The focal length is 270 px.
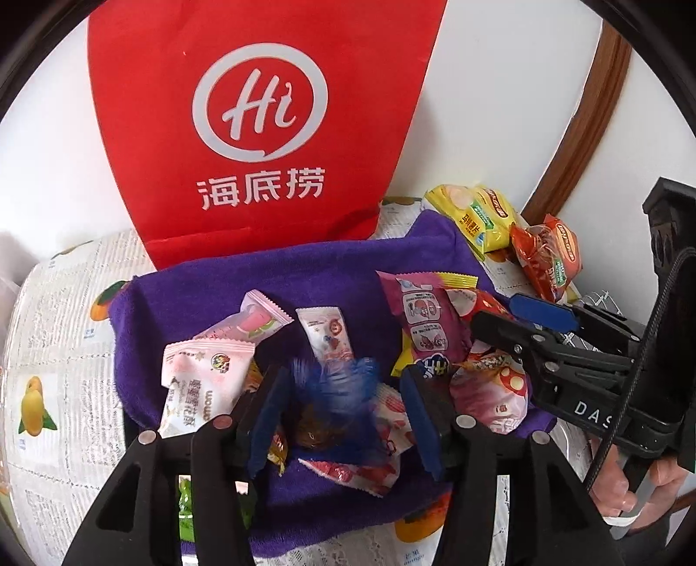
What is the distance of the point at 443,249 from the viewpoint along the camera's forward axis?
263mm

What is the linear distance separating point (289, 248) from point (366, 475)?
0.18 meters

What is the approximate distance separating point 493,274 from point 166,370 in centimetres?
35.4

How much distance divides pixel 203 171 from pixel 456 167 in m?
0.37

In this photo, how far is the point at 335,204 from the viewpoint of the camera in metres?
0.21

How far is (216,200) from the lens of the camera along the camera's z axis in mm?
174

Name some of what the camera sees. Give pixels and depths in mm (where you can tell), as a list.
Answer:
- red paper bag (261,131): 140 mm
- purple towel (305,279): 232 mm
- blue packet (337,392)
- newsprint-pattern tablecloth (57,331)

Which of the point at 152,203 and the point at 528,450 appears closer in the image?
the point at 528,450

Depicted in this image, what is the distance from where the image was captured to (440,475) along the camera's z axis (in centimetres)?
6.2

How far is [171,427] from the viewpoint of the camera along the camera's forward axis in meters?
0.09

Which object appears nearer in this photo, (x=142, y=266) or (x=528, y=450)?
(x=528, y=450)

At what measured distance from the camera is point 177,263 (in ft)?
0.68

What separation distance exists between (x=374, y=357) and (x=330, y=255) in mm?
94

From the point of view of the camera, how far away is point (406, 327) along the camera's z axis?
0.621 feet

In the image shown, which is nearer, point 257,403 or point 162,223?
point 257,403

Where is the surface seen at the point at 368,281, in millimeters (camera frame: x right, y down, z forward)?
(23, -20, 248)

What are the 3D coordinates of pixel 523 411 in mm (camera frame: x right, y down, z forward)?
(123, 74, 143)

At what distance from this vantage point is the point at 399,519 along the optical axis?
0.458 ft
